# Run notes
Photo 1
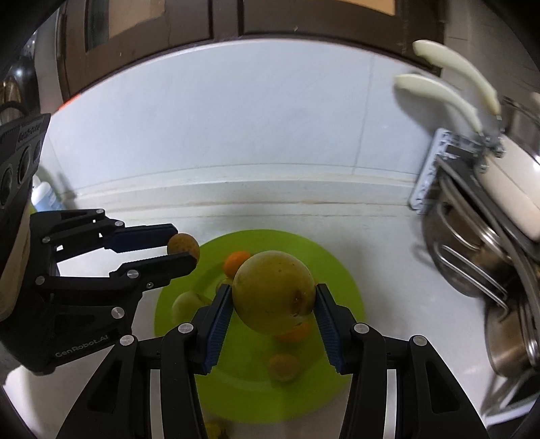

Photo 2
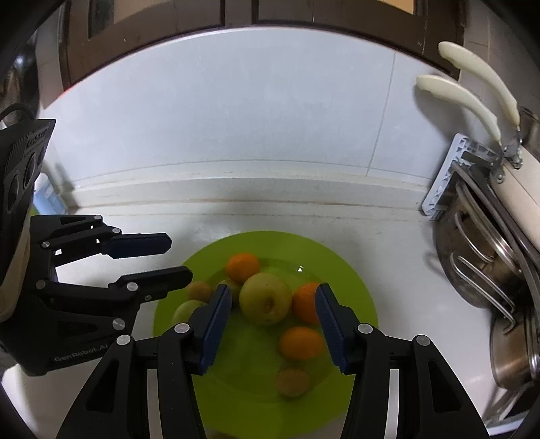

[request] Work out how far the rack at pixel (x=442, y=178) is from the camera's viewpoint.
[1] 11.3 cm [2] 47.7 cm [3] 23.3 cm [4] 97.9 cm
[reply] [3] 23.3 cm
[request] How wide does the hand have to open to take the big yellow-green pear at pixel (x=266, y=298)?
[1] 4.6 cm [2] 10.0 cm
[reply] [1] 4.6 cm
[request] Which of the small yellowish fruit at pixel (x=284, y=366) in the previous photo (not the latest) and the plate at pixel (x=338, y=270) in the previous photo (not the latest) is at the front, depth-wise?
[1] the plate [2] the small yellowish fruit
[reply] [2] the small yellowish fruit
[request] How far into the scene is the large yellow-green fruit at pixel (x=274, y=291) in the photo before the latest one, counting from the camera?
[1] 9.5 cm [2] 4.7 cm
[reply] [1] 9.5 cm
